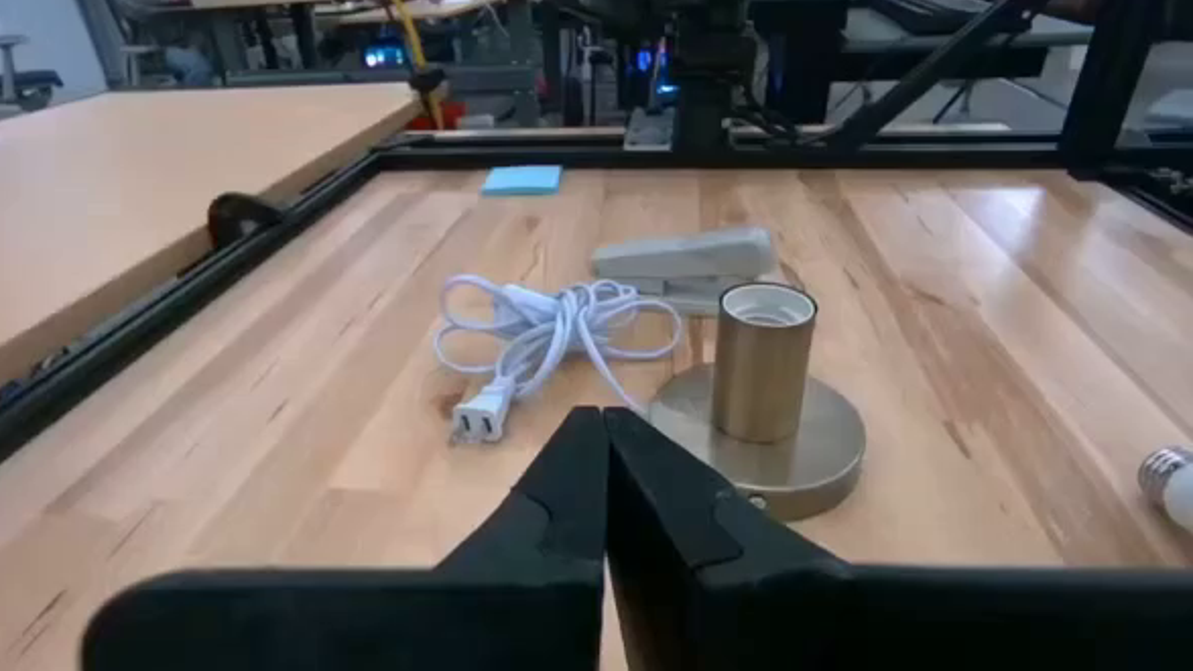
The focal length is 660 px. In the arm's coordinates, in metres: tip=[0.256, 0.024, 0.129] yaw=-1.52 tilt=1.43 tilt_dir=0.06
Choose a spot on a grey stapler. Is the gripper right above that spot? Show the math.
Grey stapler: pixel (679, 269)
Where the gripper would land: below the image
Error right in the image ≈ 0.063 m
Error up in the image ≈ 0.292 m
Image right, in the arm's axes = (cos(yaw), sin(yaw)) = (cos(-1.52), sin(-1.52)) = (0.051, -0.999)
Image up, in the arm's axes = (-sin(yaw), cos(yaw)) = (0.999, 0.051)
Move = error right * image right + error up * image up = 0.063 * (0.051, -0.999) + 0.292 * (0.999, 0.051) = (0.295, -0.048) m
Goal = tip + move = (0.256, 0.024) + (0.295, -0.048) = (0.551, -0.024) m
Distance to move = sqrt(0.295^2 + (-0.048)^2) = 0.299 m
Lined up (within 0.02 m)? 0.299 >= 0.02, so no
